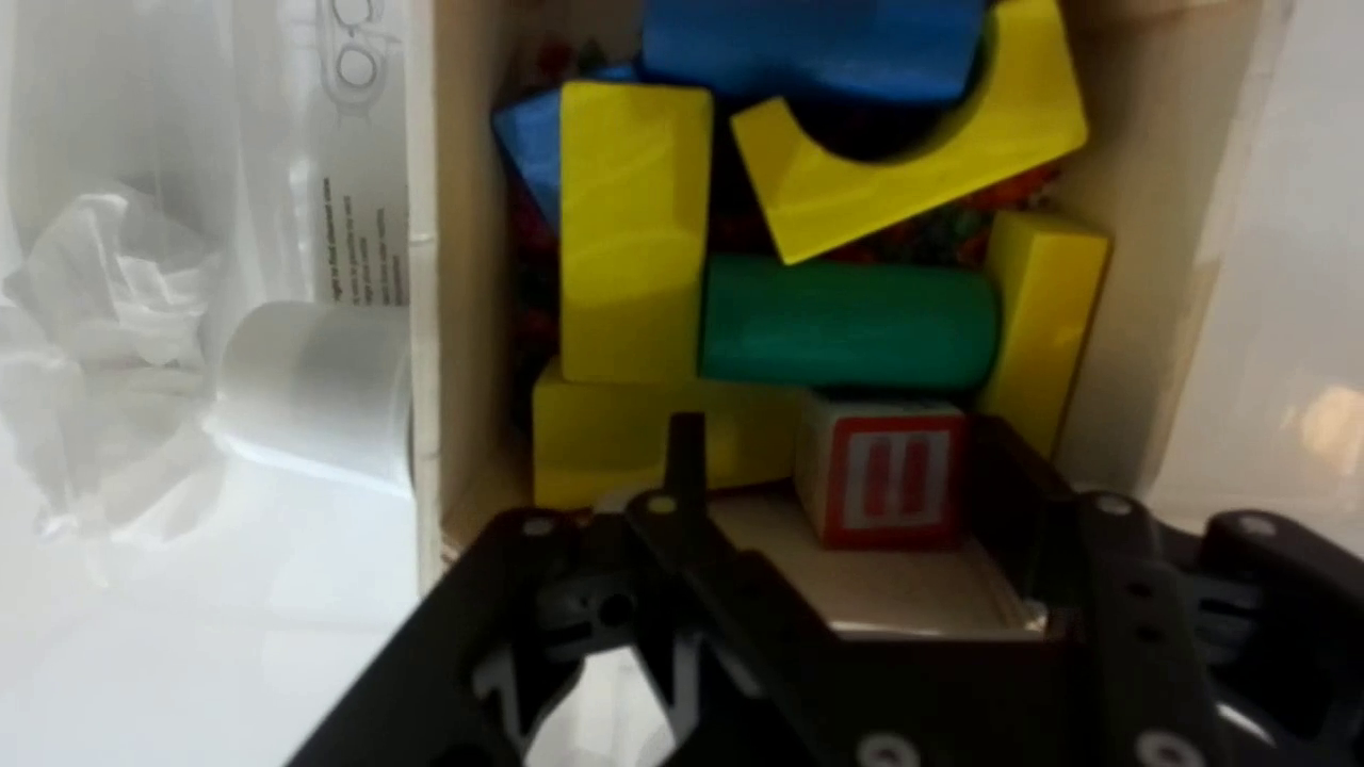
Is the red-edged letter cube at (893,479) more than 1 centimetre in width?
yes
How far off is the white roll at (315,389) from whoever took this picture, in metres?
0.163 metres
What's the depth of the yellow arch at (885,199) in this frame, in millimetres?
146 millimetres
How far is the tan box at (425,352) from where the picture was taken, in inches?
5.1 inches
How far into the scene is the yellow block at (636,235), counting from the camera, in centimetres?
14.9 centimetres
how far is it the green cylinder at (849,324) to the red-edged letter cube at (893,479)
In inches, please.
1.3 inches
